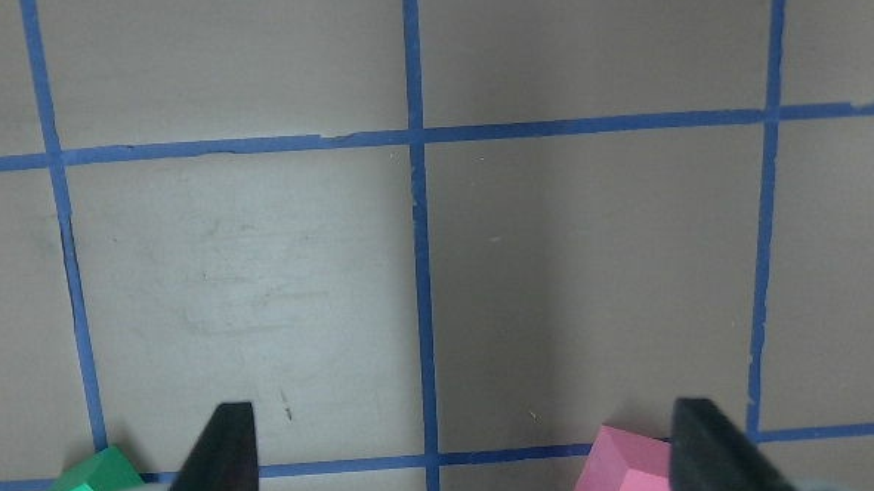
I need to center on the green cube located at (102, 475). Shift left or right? left
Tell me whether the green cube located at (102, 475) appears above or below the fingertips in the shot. below
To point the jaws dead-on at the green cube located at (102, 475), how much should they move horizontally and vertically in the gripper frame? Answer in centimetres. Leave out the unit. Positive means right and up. [-23.1, -18.2]
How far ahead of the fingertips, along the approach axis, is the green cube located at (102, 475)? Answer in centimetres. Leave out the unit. 28.0
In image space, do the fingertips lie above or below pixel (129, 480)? above
